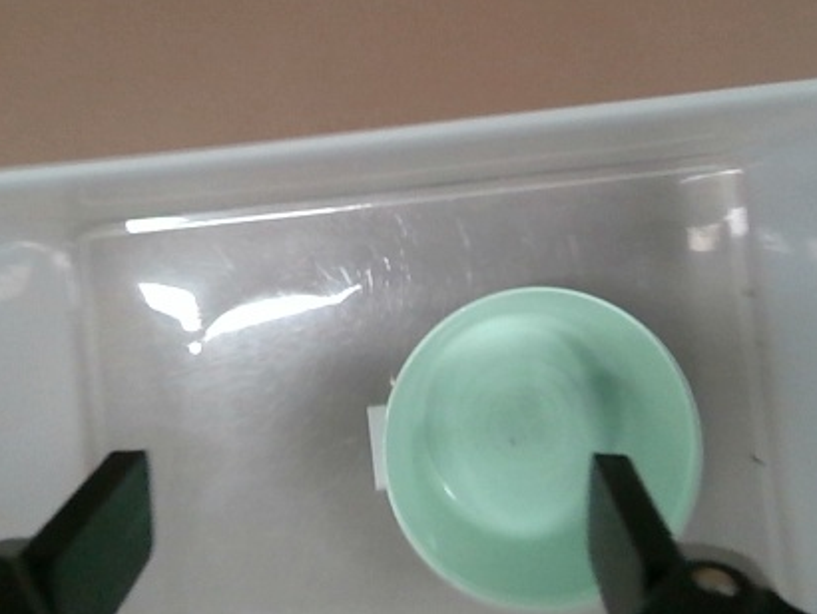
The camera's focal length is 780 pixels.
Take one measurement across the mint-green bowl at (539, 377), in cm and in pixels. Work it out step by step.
Physical size ≈ 12.3 cm
Opposite edges: (411, 541), (663, 346)
Size in pixels = sqrt((663 - 411)^2 + (541 - 346)^2) = 319 px
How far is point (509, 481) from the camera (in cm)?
33.4
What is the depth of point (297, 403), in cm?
33.5
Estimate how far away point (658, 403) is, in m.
0.31
